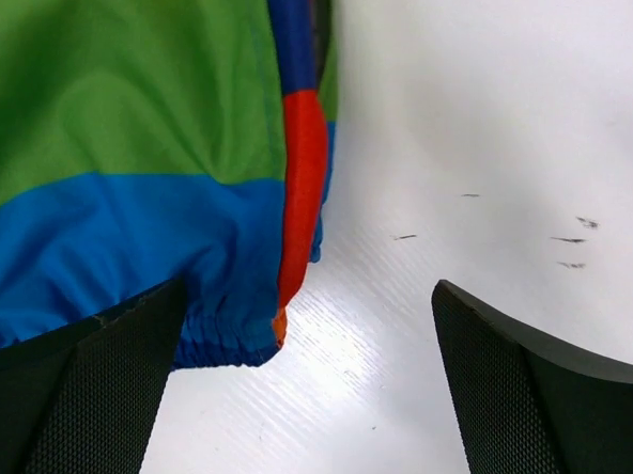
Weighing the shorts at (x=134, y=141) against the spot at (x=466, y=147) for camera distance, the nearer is the shorts at (x=134, y=141).
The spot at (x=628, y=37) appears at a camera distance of 170 mm.
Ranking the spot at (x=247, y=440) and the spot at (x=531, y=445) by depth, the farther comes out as the spot at (x=247, y=440).
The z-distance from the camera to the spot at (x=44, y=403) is 76 mm.
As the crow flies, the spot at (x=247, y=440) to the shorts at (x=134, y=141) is 200 mm.
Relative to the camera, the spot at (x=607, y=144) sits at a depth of 186 mm.
